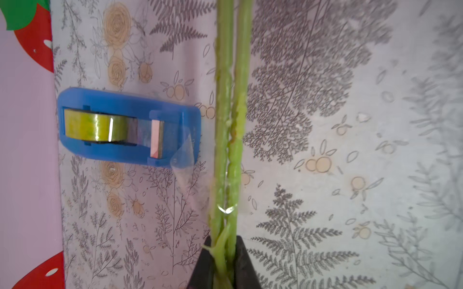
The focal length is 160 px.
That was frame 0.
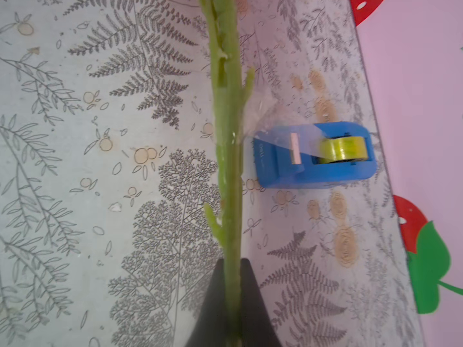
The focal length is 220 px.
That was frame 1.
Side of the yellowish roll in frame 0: left.
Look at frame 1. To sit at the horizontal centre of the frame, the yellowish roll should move left.
